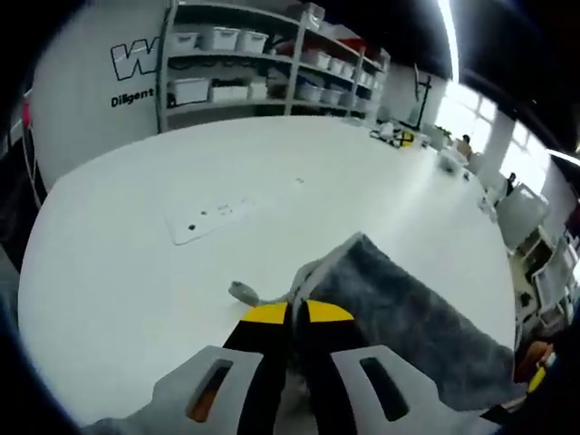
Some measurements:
Operator: So which is further, the surface at 379,132 or the surface at 297,142?
Robot: The surface at 379,132
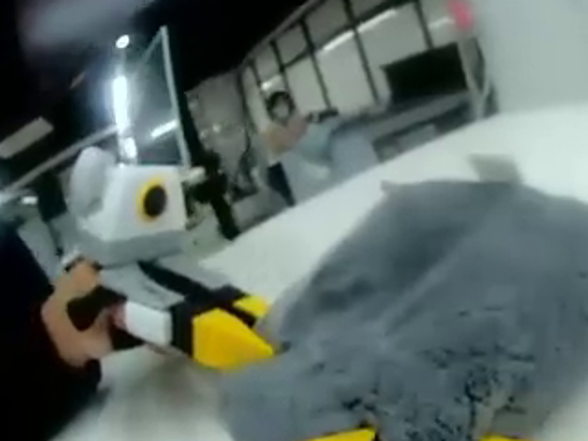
Operator: So which is further, the surface at 335,118 or the surface at 520,272?
Robot: The surface at 335,118
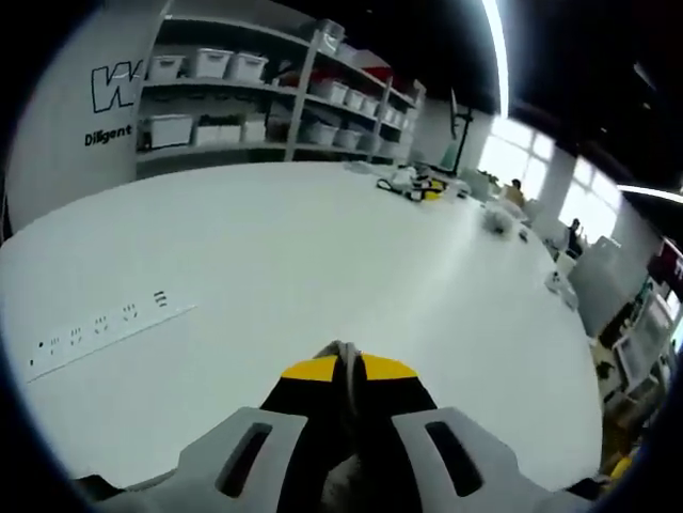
Operator: So which is further, the surface at 209,110 or the surface at 459,368?
Robot: The surface at 209,110
